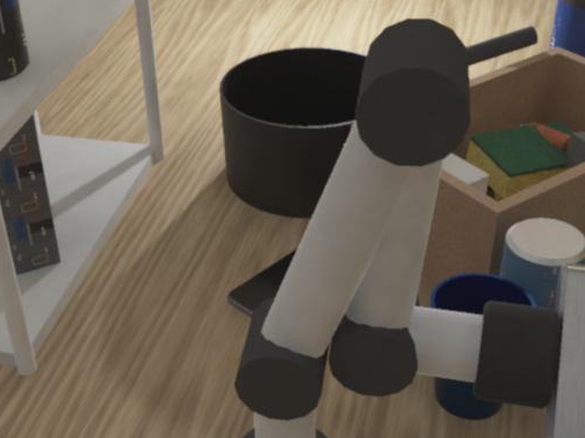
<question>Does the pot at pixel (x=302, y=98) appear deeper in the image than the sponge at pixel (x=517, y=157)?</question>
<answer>yes</answer>
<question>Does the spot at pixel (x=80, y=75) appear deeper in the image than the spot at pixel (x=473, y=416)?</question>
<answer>yes</answer>
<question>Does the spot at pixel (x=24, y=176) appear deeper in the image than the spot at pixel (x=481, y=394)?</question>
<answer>yes</answer>
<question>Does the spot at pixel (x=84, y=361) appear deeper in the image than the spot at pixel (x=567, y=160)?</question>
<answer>no</answer>
